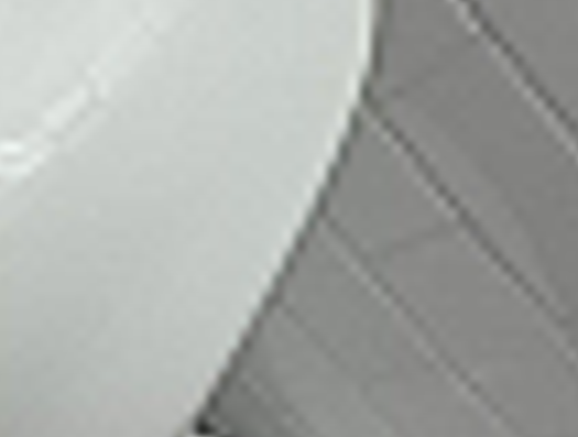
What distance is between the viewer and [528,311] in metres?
0.51

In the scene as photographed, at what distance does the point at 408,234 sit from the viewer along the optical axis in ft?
1.69

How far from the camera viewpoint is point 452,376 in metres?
0.57

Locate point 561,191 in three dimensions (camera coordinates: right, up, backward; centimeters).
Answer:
(12.4, 1.2, -45.3)

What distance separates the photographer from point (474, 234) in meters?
0.49

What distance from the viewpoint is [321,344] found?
61.2 centimetres

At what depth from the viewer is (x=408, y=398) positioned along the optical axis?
604mm

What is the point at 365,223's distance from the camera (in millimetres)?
526

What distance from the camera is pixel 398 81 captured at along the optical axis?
1.495 feet

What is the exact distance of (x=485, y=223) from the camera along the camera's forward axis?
1.597ft
